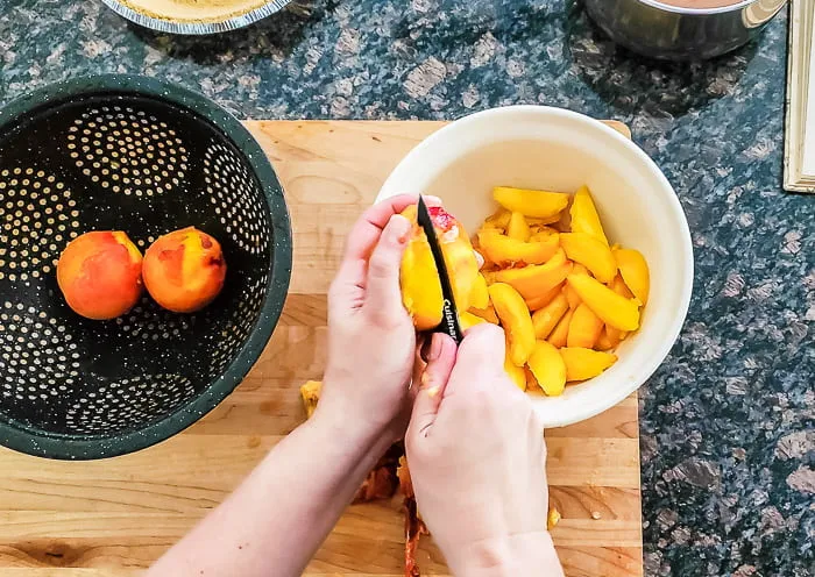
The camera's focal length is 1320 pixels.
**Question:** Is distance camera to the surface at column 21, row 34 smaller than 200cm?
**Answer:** Yes

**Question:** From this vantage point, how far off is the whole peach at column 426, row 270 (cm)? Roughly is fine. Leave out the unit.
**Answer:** 88

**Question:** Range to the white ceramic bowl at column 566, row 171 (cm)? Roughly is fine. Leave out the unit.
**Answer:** 98

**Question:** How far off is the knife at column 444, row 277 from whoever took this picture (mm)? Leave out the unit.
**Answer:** 880

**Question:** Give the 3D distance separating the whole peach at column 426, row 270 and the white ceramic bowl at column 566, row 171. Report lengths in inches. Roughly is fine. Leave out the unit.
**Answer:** 6

